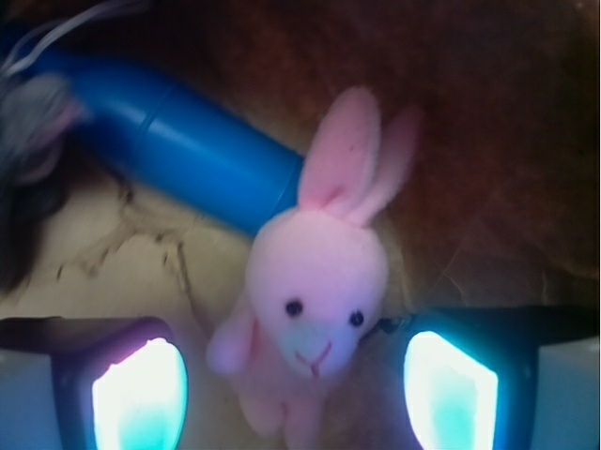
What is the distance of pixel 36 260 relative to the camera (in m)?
0.099

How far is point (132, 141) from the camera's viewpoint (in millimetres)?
86

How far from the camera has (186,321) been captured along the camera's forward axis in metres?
0.108

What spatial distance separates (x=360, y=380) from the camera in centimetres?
11.6

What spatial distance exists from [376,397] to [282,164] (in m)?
0.094

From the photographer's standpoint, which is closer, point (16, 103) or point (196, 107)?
point (16, 103)

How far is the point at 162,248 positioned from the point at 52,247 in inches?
1.46

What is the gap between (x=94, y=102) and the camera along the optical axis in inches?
3.19

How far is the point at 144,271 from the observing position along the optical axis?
10.8 centimetres

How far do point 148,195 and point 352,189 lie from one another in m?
0.075

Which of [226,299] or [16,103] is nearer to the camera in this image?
[16,103]

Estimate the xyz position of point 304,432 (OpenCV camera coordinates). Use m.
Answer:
(0.006, 0.068, 0.100)

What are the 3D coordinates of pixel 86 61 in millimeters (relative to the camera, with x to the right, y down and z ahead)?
(-56, -47, 82)

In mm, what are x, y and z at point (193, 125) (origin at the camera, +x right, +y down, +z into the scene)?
(-26, -30, 88)

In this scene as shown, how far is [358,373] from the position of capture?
11.6cm

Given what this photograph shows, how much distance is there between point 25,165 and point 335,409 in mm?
127

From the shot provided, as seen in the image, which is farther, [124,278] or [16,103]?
[124,278]

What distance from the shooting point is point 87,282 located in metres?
0.103

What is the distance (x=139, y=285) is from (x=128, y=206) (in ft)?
0.094

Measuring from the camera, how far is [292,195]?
0.303 ft

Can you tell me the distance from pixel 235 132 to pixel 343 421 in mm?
109
